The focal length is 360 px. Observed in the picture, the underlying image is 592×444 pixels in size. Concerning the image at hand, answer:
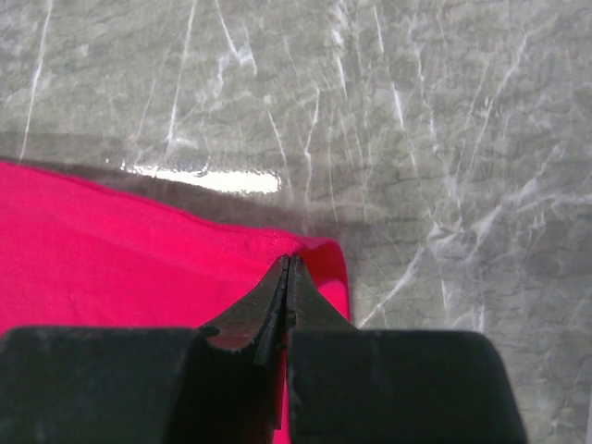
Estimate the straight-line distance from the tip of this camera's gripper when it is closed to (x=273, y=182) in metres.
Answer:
0.088

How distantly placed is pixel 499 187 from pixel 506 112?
4.0 cm

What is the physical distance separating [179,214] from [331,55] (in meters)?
0.135

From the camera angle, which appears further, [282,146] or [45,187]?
[45,187]

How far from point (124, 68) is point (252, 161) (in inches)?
4.41

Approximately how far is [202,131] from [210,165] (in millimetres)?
22

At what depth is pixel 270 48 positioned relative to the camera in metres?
0.220

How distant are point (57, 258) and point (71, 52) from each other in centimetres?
14.7

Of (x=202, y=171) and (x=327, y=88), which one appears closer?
(x=327, y=88)

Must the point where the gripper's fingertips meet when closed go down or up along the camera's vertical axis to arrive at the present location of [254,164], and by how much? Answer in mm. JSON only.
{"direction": "up", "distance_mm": 53}

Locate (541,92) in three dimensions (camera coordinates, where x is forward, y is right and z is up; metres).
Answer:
(0.188, 0.125, 0.067)

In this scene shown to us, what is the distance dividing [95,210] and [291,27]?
173 millimetres

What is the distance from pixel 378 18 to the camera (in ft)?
0.669

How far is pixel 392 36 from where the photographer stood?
0.666 feet

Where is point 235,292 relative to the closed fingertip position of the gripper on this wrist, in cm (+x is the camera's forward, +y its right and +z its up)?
(7.8, -3.7, -2.7)

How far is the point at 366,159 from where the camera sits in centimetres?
21.1

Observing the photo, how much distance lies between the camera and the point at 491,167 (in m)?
0.197

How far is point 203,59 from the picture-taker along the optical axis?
0.755ft

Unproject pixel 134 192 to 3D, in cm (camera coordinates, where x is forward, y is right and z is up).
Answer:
(24.9, -11.6, 1.9)

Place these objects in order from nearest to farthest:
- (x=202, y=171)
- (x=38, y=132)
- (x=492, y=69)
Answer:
(x=492, y=69)
(x=202, y=171)
(x=38, y=132)

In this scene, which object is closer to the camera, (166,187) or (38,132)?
(166,187)

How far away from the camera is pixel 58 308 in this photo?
0.272 metres

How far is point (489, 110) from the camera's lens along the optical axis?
0.195 m

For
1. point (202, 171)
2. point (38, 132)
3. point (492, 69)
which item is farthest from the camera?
point (38, 132)

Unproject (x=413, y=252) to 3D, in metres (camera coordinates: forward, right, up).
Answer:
(0.209, 0.064, -0.019)

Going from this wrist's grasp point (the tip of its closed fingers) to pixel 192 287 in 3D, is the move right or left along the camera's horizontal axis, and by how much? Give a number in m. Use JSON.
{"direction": "left", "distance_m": 0.068}

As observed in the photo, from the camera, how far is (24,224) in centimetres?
26.1
